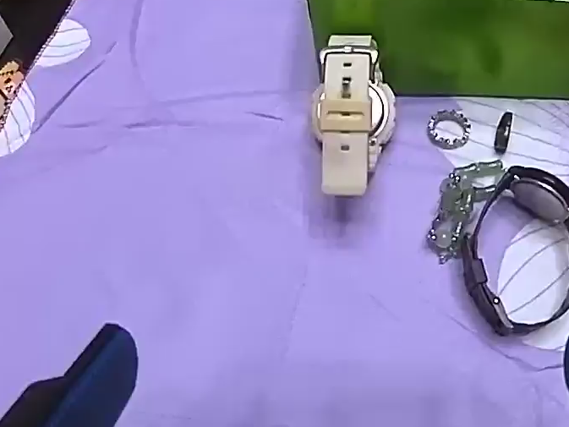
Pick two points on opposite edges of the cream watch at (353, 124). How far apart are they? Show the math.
Actual size ≈ 7.0 cm
Edges: (353, 35), (353, 195)
Size in pixels = 195 - 35 = 160 px
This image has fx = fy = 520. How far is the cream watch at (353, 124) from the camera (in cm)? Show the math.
Depth = focal length × actual size / size in pixels = 520 × 7.0 / 160 = 22.8 cm
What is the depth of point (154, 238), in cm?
24.4
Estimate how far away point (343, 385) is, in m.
0.206
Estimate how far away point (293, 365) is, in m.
0.211
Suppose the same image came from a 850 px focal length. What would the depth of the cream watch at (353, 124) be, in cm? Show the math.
Depth = focal length × actual size / size in pixels = 850 × 7.0 / 160 = 37.2 cm
